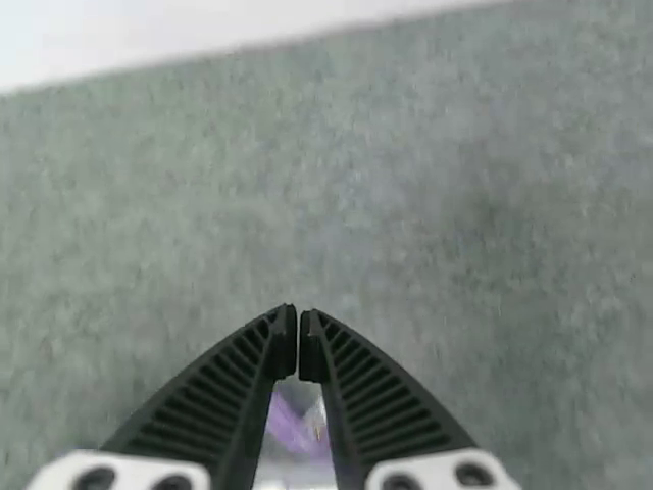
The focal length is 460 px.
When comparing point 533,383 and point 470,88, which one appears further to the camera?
point 470,88

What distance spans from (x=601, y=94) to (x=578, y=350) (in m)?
0.23

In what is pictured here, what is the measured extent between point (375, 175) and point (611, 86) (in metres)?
0.22

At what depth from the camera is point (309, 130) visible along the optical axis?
1.341 ft

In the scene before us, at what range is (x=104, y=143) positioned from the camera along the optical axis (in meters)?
0.42

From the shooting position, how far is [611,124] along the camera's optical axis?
15.22 inches

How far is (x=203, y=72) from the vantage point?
0.44 meters

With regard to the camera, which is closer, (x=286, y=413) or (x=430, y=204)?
(x=286, y=413)

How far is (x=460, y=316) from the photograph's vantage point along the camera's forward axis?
336 mm

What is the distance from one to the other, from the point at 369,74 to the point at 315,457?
32.6cm

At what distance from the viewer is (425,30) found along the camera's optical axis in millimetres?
440

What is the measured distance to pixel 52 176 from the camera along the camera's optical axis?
1.342ft

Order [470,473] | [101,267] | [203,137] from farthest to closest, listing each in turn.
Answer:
1. [203,137]
2. [101,267]
3. [470,473]

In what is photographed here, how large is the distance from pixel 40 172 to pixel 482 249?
387 millimetres

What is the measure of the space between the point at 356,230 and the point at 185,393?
28.2 centimetres

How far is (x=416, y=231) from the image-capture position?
36.4 centimetres

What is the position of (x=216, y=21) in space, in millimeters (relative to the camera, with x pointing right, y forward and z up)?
(-102, 395, 191)

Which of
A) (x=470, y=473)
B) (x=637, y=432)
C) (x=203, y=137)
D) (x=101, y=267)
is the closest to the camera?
(x=470, y=473)

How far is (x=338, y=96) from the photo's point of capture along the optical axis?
420 mm

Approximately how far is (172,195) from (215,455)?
1.126 ft

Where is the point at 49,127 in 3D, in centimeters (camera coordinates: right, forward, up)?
(-26.9, 43.2, 11.1)

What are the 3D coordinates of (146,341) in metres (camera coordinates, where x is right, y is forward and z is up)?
(-0.142, 0.345, -0.071)

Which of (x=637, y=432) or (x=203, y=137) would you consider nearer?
(x=637, y=432)
